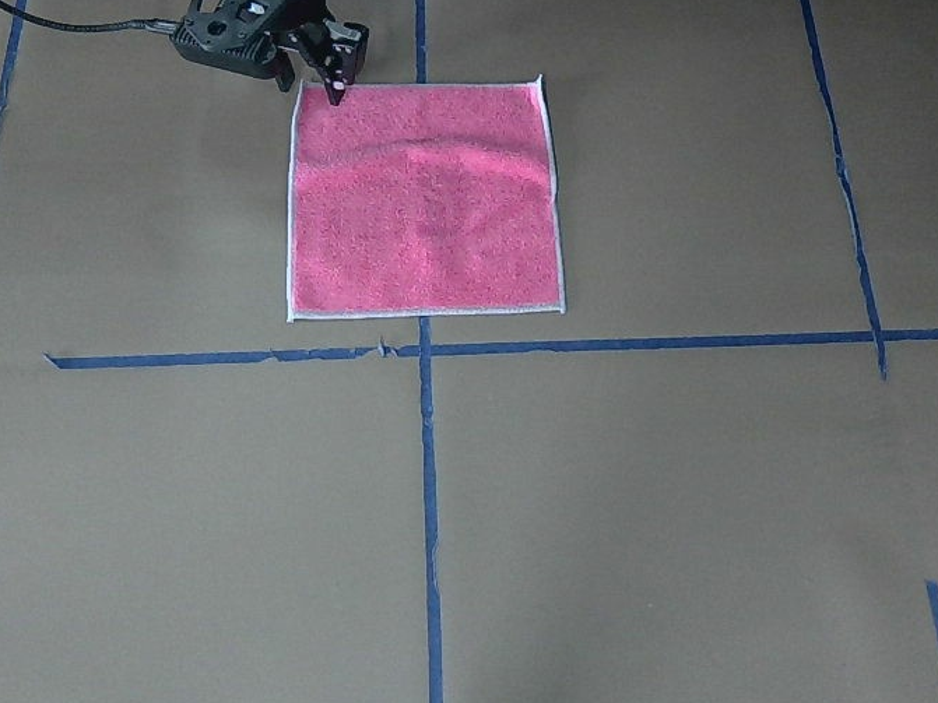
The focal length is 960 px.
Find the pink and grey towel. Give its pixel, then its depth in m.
(406, 199), 0.887 m
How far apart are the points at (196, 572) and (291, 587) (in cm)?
7.6
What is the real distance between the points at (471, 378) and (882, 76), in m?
0.521
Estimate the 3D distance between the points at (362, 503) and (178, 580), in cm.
15.1
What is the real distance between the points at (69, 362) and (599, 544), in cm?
46.7
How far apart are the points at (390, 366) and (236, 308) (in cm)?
14.5
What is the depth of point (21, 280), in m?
0.844
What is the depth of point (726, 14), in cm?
99.7
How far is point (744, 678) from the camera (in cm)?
73.9
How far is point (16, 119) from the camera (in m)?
0.912
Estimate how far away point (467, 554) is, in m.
0.769
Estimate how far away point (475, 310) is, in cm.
84.7
